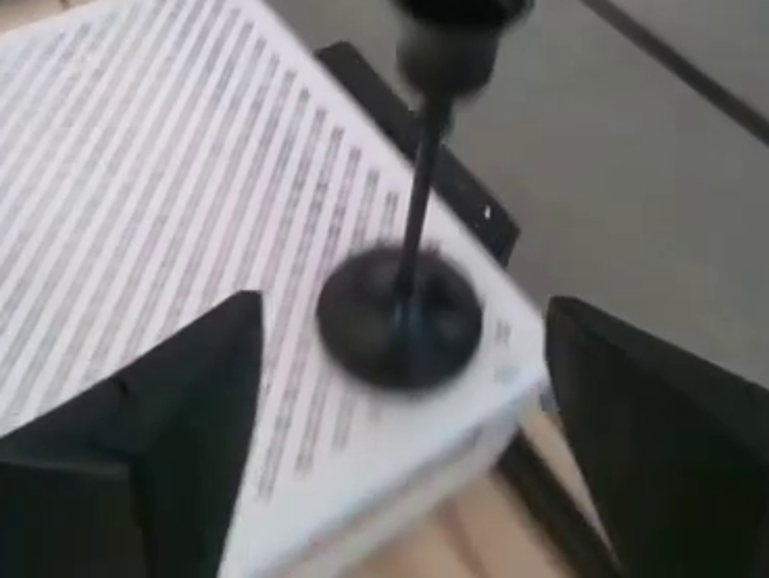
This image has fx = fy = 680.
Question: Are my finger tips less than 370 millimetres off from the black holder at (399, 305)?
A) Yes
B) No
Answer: A

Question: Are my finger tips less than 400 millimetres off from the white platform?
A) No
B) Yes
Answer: B

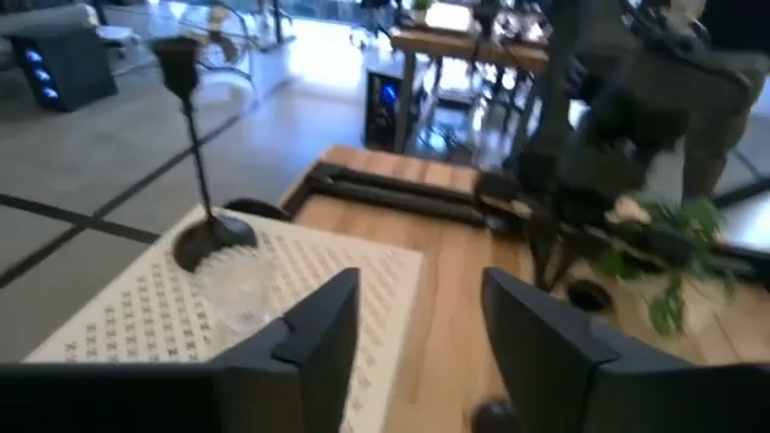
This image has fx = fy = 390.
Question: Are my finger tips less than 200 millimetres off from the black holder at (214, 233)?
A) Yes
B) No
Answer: B

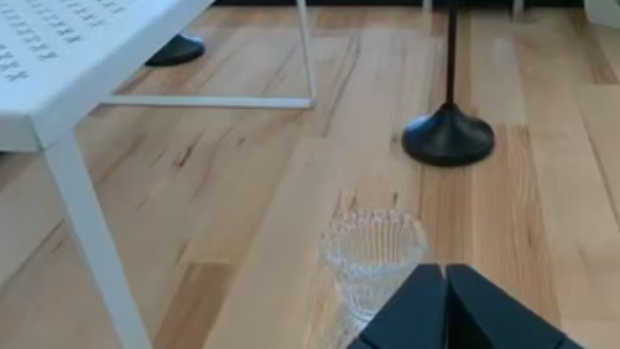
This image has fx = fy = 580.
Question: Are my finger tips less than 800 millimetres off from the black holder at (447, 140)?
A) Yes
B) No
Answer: A

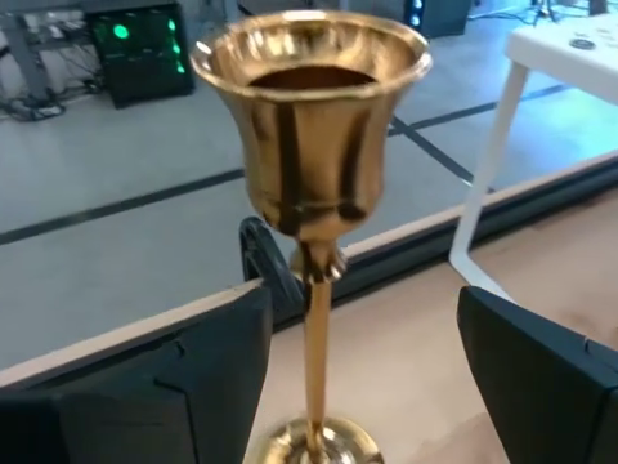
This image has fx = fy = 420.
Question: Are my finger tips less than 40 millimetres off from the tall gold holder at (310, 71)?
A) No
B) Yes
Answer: A

